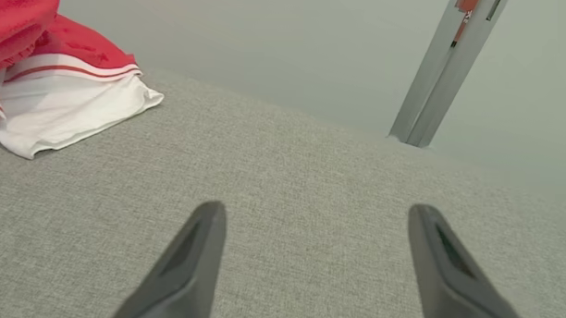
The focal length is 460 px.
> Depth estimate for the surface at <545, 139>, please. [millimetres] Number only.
753
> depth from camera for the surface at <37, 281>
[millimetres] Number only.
213
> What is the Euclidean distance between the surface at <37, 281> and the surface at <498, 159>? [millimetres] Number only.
757
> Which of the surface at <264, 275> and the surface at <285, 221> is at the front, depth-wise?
surface at <264, 275>
